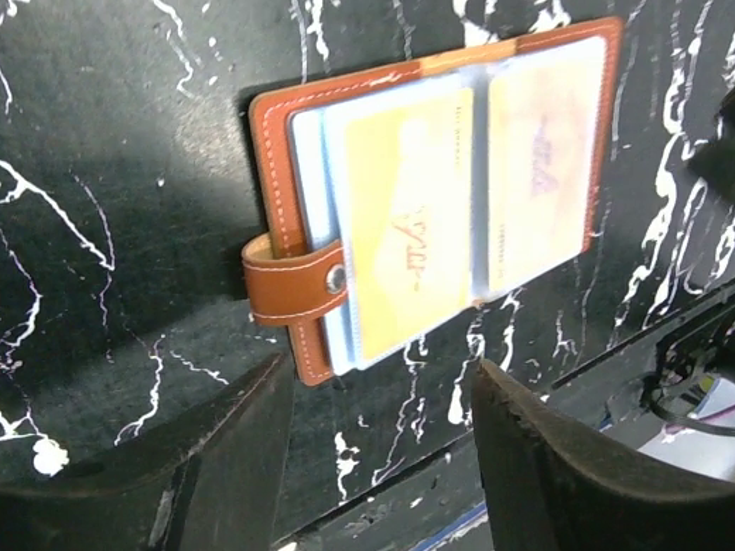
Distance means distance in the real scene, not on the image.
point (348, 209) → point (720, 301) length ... 375 millimeters
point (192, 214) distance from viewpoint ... 156 millimeters
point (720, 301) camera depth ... 416 millimeters
